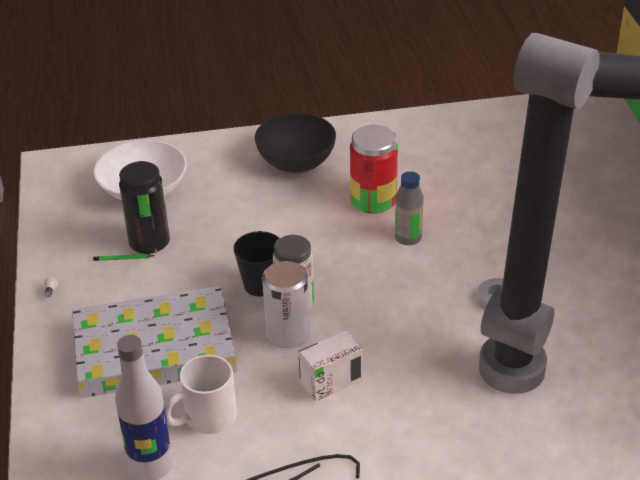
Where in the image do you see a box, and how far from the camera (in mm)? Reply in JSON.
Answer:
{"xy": [330, 365], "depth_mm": 1653}

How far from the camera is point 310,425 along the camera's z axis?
1650mm

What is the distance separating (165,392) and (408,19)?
2.42 m

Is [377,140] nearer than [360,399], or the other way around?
[360,399]

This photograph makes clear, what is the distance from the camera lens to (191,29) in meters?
3.86

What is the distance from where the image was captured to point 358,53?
372.2 cm

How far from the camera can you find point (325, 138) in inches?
83.72

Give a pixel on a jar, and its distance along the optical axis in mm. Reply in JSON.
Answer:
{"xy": [373, 169], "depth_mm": 1937}

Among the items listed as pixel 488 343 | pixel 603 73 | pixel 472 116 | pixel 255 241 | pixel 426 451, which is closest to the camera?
pixel 603 73

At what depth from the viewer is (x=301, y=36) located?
3.81 m

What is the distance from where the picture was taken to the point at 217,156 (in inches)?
84.25

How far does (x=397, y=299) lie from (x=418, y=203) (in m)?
0.16

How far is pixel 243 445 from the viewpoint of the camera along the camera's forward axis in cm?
162.5

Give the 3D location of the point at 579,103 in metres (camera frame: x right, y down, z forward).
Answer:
(0.309, -0.163, 1.409)

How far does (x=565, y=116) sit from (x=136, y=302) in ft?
2.38

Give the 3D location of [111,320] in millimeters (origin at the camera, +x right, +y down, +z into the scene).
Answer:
(-311, 120, 1768)

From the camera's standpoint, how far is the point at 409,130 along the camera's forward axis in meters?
2.19

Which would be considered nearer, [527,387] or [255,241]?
[527,387]

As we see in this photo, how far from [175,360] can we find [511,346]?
47.8 cm
